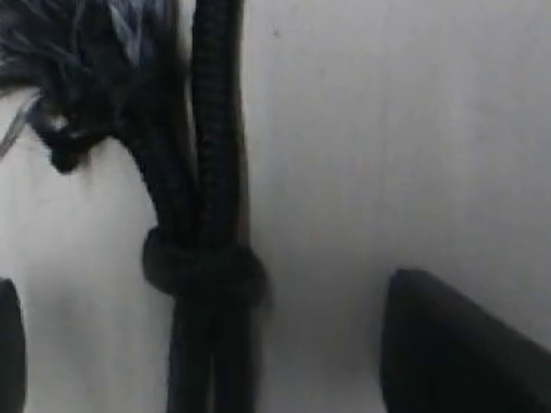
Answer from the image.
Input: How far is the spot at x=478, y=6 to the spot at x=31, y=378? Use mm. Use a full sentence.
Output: The spot at x=478, y=6 and the spot at x=31, y=378 are 107 mm apart.
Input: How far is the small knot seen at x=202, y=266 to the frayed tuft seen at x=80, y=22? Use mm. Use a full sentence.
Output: The small knot seen at x=202, y=266 and the frayed tuft seen at x=80, y=22 are 44 mm apart.
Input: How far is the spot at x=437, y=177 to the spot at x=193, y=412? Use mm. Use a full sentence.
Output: The spot at x=437, y=177 and the spot at x=193, y=412 are 60 mm apart.
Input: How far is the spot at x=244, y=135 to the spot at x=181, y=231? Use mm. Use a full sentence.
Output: The spot at x=244, y=135 and the spot at x=181, y=231 are 20 mm apart.
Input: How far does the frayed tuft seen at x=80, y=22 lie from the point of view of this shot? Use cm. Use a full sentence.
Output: The frayed tuft seen at x=80, y=22 is at a depth of 11.1 cm.
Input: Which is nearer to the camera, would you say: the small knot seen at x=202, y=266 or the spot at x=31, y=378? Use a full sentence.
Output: Between the small knot seen at x=202, y=266 and the spot at x=31, y=378, the one that comes first in depth is the small knot seen at x=202, y=266.
